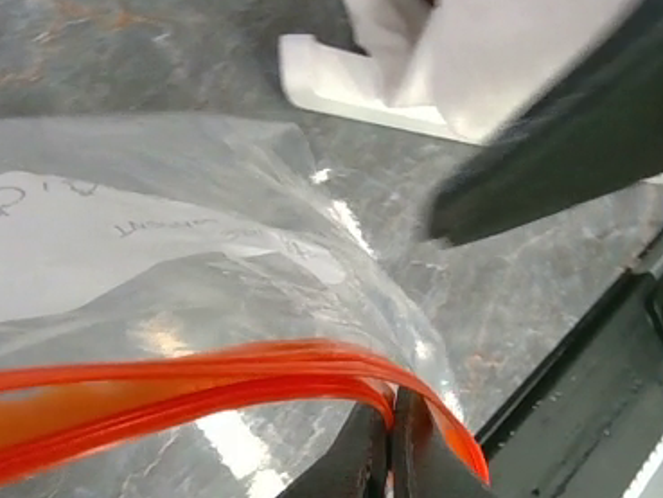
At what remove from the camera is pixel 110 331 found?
321 millimetres

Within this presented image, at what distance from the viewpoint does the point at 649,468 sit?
20.50 inches

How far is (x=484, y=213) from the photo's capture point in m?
0.119

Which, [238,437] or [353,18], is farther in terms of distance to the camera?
[353,18]

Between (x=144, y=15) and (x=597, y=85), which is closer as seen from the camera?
(x=597, y=85)

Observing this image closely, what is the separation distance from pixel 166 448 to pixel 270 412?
5.6 centimetres

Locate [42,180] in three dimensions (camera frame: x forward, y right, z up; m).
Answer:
(0.315, -0.122, 0.028)

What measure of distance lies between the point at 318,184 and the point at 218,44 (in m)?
0.086

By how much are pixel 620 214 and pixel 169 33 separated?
361 millimetres

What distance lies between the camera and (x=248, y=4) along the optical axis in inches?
15.07

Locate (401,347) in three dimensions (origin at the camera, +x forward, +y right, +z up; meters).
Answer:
(0.404, 0.041, -0.058)

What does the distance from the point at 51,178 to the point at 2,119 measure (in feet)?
0.097

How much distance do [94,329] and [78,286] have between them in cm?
2.0

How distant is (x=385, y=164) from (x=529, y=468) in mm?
222

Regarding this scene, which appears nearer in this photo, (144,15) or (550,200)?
(550,200)

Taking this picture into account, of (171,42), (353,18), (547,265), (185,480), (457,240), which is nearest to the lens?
(457,240)

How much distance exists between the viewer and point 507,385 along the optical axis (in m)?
0.450

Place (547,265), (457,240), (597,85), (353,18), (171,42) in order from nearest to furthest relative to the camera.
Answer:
(597,85) → (457,240) → (171,42) → (353,18) → (547,265)

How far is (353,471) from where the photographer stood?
0.309ft

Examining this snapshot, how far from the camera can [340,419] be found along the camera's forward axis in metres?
0.381

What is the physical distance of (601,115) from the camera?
108 mm

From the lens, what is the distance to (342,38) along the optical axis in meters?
0.411

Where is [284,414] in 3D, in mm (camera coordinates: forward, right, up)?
(364, -24, -86)
